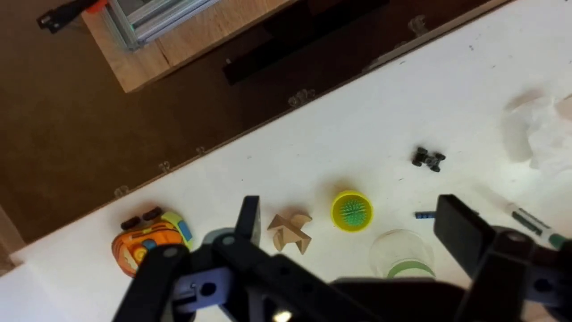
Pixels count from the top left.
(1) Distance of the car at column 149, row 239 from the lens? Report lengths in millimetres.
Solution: Its depth is about 467 mm.
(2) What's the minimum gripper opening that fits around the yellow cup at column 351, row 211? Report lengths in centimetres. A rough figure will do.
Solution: About 6 cm across.
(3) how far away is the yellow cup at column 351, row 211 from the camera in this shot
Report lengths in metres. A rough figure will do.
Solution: Somewhere near 0.45 m.
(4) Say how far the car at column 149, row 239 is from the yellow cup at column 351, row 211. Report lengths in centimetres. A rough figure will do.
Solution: Somewhere around 29 cm.
